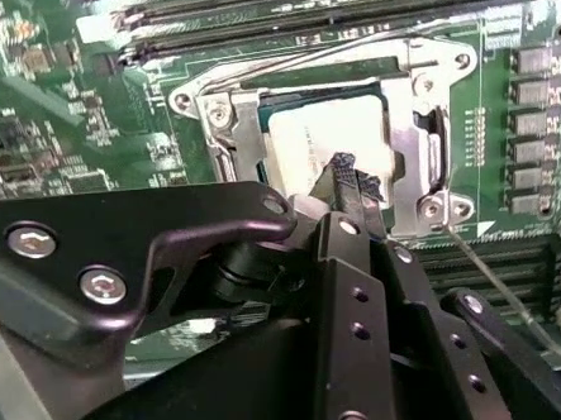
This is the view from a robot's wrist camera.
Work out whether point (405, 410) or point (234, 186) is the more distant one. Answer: point (234, 186)
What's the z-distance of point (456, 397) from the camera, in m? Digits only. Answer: 0.075
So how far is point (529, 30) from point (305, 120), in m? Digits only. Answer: 0.077
